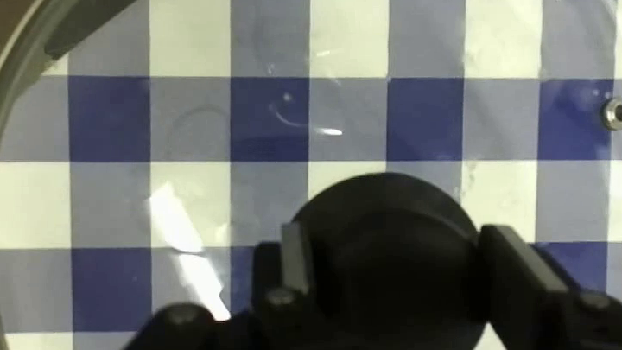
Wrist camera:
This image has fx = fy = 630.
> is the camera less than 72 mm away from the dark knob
no
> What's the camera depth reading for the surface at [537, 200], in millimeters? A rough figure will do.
342
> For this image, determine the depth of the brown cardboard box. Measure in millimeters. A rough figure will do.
brown cardboard box not found
